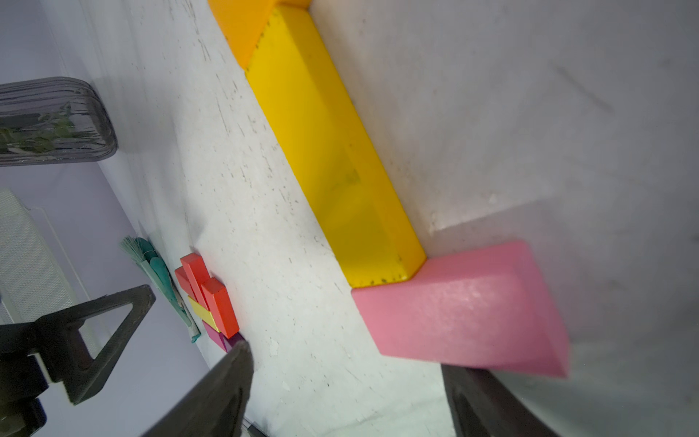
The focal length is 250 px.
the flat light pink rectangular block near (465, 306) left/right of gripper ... Right
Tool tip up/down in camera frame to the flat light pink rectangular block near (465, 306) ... Up
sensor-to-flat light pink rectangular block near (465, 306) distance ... 68 millimetres
